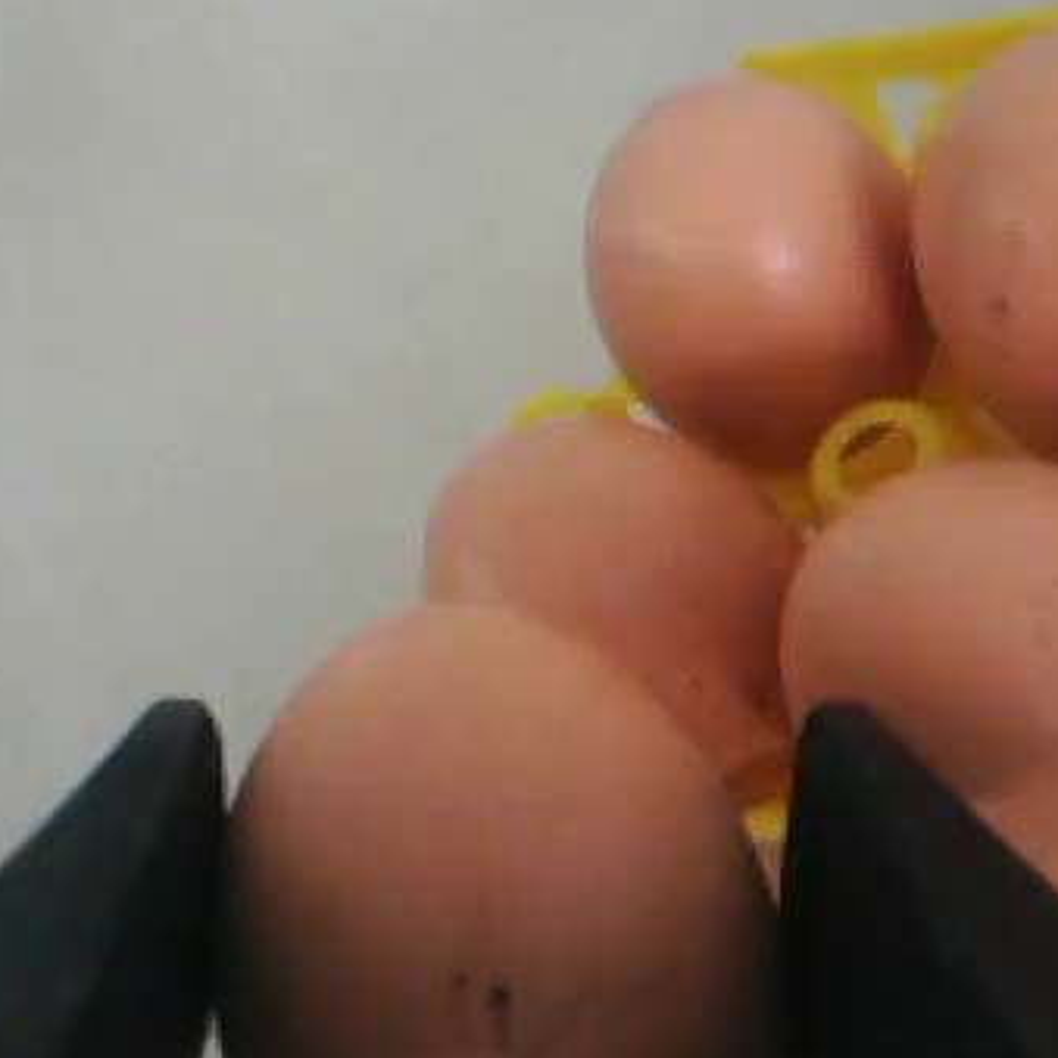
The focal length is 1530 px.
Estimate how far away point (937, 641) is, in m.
0.132
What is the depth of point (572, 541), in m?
0.163
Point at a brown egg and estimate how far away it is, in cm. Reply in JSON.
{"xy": [504, 1006], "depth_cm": 9.4}
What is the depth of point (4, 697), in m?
0.321
